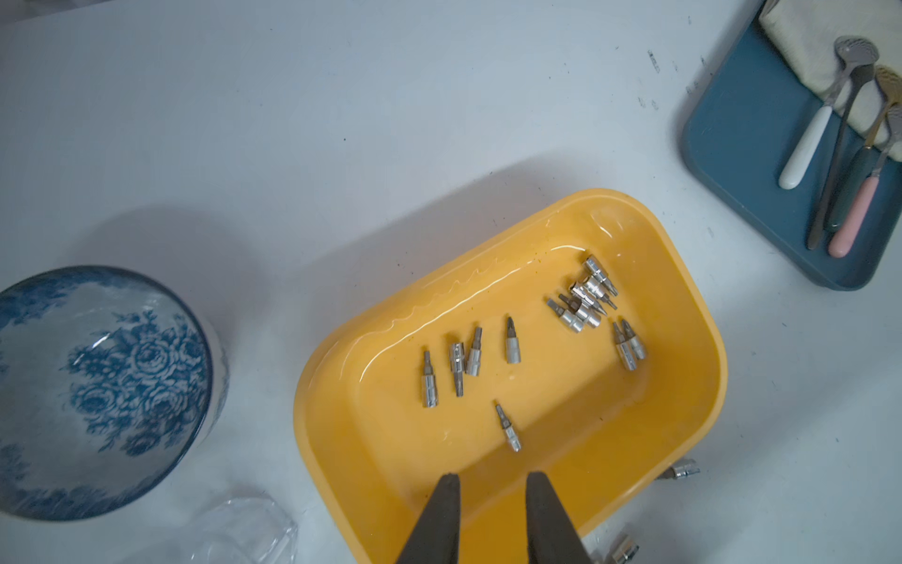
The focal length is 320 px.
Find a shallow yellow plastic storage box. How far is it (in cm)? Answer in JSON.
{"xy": [606, 424], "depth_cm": 24.2}
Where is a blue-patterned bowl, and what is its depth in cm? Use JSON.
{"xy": [114, 374], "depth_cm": 19.3}
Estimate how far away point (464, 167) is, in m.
0.265
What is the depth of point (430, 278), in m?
0.186
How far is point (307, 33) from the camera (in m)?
0.258
